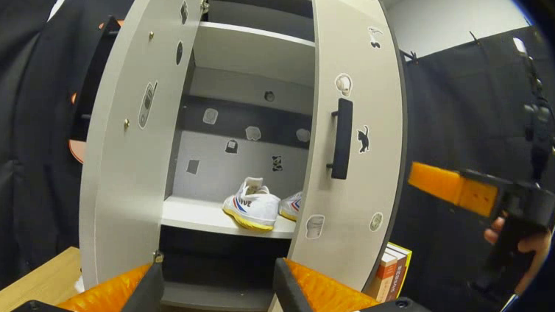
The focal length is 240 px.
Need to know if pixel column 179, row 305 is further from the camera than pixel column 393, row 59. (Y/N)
N
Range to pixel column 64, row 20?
20.5 in
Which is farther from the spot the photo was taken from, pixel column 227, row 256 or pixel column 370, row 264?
pixel column 227, row 256
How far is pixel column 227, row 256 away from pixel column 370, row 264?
15.8 in
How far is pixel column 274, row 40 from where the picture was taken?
17.9 in
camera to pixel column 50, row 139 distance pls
22.2 in
